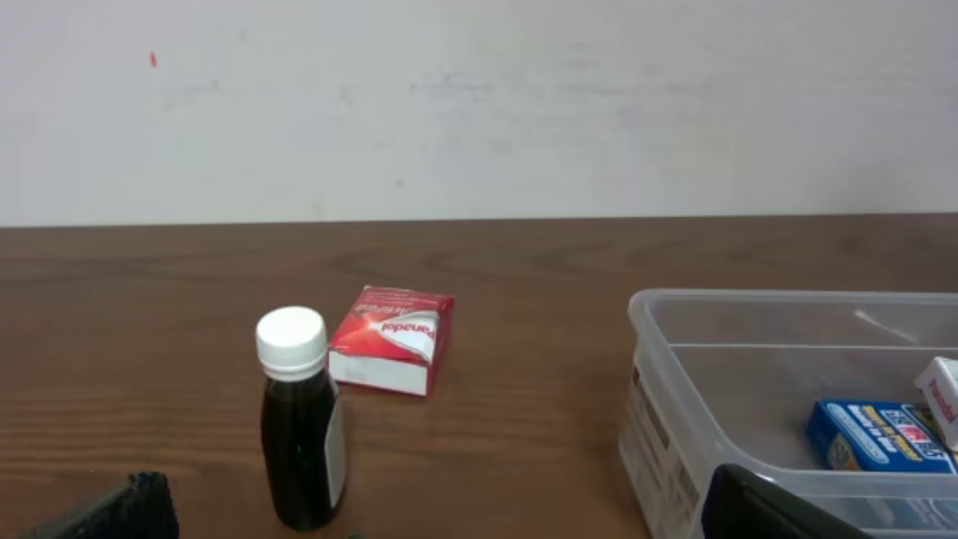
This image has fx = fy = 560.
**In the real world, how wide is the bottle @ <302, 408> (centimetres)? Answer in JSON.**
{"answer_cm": 3.7}

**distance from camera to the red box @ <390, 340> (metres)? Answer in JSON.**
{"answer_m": 0.367}

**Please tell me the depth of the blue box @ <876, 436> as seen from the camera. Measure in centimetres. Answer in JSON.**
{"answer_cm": 29.5}

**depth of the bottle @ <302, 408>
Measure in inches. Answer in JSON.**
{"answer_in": 9.8}

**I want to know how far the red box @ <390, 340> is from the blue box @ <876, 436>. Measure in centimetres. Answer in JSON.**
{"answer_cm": 27.7}

